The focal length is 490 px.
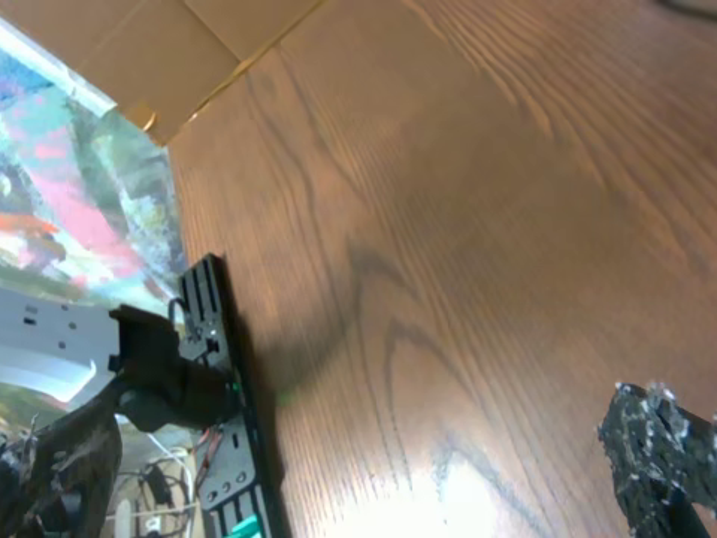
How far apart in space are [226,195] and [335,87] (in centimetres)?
21.6

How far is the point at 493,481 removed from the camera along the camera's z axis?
0.355 metres

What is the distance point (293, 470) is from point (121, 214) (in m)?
0.730

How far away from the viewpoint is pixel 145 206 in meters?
0.974

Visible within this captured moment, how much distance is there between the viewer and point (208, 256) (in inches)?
24.54

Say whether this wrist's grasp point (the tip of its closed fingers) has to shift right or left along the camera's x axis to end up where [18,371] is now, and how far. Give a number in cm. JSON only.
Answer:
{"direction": "left", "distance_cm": 23.3}

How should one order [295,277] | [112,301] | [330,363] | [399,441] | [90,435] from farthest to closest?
[112,301] > [295,277] > [330,363] > [399,441] > [90,435]

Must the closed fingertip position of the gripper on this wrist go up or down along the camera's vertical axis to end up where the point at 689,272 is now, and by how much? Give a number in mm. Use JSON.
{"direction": "up", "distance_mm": 32}

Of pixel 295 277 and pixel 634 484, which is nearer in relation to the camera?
pixel 634 484

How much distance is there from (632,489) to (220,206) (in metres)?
0.664

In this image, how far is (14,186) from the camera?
84.2 cm

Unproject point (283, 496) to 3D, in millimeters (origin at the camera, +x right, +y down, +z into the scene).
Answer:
(-69, 208, 440)

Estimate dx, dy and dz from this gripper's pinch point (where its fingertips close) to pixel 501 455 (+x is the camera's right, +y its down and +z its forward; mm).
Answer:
(107, 103, 265)

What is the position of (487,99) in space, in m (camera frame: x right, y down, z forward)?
(0.136, -0.179, 0.512)

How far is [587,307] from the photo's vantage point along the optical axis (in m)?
0.372

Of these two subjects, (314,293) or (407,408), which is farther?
(314,293)

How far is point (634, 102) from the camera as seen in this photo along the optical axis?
423 mm

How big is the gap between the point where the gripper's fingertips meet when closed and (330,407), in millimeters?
371

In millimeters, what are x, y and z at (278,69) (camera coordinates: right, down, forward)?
(-128, -319, 768)

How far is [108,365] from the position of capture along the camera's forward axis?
370 millimetres

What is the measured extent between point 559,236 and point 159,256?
0.911 m

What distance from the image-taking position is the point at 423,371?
42.0 cm

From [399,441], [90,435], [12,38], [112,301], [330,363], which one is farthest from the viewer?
[112,301]

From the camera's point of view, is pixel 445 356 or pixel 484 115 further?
pixel 484 115

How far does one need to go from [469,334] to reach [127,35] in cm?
69.4

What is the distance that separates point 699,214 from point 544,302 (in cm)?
12.6

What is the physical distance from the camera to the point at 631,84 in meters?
0.432
